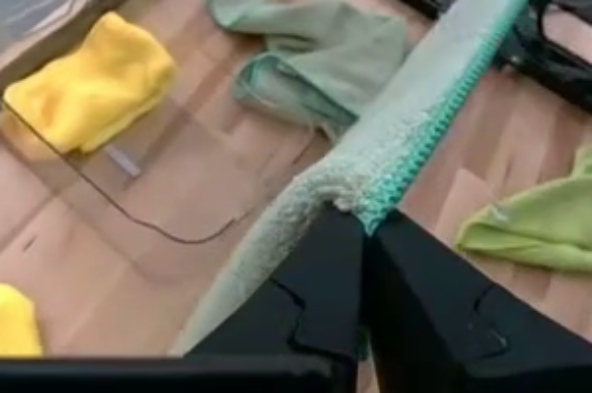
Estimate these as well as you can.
Prompt: Is the strip of image to the left of the yellow cloth seen at (87, 95) narrower than the strip to its right?
Response: yes

Prompt: If a pan meant to centre the towel seen at (581, 224) went the wrong way, which edge of the view would the towel seen at (581, 224) drift toward, left or right?
Response: right

